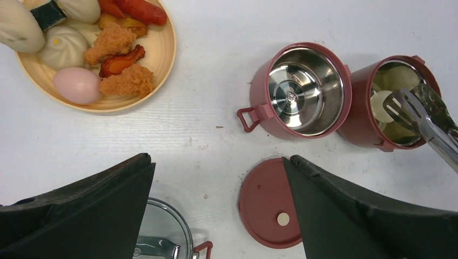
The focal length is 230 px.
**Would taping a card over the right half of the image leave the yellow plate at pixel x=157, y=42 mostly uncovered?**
Yes

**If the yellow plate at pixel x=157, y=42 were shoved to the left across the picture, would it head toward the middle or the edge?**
The edge

